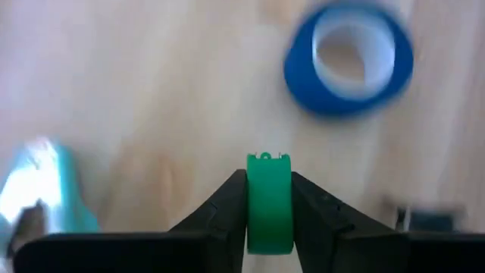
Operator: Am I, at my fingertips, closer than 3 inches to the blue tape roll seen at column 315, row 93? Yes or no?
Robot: yes
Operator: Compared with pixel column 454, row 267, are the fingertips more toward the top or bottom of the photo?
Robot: top
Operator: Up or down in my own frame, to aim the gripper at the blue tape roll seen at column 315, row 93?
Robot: up
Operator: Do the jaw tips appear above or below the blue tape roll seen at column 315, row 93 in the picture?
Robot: below
